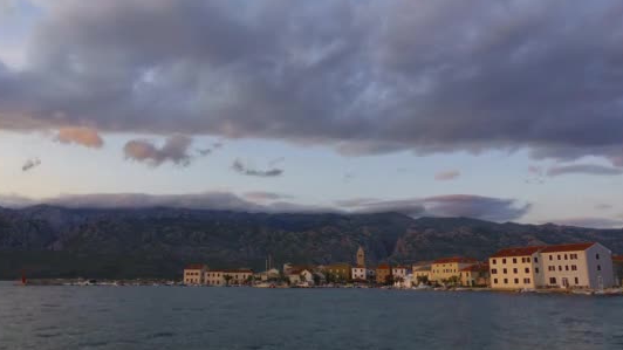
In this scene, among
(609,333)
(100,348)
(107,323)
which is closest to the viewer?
(100,348)

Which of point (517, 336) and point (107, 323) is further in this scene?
point (107, 323)

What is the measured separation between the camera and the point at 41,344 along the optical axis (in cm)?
4974

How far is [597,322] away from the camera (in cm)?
6531

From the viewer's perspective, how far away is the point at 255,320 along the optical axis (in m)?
75.4

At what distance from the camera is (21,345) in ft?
162

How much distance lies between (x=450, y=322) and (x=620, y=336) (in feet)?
69.0

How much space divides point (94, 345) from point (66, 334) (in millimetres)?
11289

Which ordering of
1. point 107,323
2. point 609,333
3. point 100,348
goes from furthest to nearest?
1. point 107,323
2. point 609,333
3. point 100,348

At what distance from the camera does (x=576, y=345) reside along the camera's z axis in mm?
47757

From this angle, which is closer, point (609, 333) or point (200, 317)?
point (609, 333)

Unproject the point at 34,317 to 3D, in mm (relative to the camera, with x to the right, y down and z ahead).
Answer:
(-42065, 21767, 78353)

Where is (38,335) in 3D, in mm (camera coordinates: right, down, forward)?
(-30169, 17749, 56941)

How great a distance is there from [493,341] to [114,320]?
172ft

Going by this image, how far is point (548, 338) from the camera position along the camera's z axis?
5232 cm

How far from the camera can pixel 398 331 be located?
2348 inches

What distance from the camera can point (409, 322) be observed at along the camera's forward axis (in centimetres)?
7028

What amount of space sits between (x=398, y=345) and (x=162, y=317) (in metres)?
44.0

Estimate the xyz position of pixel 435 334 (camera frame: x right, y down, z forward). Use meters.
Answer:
(13.63, 17.64, 57.70)

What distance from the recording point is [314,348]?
48129 mm

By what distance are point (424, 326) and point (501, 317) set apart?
14.8 meters

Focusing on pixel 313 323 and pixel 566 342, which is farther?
pixel 313 323

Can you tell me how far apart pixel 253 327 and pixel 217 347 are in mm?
17535
